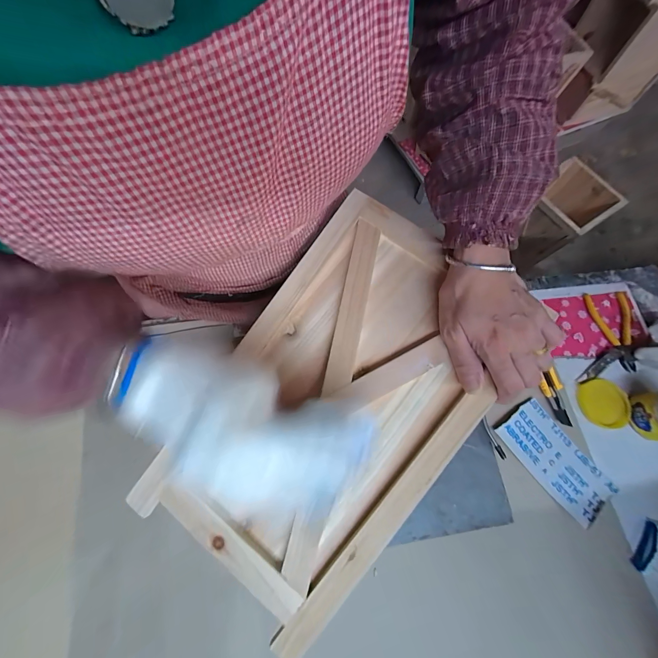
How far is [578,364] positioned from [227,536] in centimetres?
60.2

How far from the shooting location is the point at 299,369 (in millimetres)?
281

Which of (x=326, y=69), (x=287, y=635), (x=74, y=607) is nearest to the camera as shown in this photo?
(x=326, y=69)

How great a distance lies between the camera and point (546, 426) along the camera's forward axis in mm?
480

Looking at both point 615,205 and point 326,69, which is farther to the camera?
point 615,205

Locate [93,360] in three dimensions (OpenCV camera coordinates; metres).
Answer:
(-0.140, 0.019, 0.171)

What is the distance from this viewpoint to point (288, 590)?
0.780ft

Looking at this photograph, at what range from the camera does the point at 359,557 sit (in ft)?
0.777

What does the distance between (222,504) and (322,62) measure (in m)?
0.331

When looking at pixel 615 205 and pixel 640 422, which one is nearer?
pixel 640 422

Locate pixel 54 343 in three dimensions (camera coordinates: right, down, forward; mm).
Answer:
(-155, 8, 161)

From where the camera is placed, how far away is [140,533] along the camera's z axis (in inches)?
17.00

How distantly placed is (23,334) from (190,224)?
0.351 ft

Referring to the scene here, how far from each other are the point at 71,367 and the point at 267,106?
0.180m

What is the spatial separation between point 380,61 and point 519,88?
0.113 meters

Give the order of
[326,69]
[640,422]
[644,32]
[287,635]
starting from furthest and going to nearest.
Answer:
[644,32]
[640,422]
[287,635]
[326,69]

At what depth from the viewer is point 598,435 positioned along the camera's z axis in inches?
18.79

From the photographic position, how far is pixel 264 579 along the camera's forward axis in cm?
24.0

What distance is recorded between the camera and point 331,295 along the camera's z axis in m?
0.293

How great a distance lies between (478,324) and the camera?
0.239m

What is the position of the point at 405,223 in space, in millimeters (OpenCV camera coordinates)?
(81, -112, 303)

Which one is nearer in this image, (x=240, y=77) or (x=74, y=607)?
(x=240, y=77)

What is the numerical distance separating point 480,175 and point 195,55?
7.85 inches
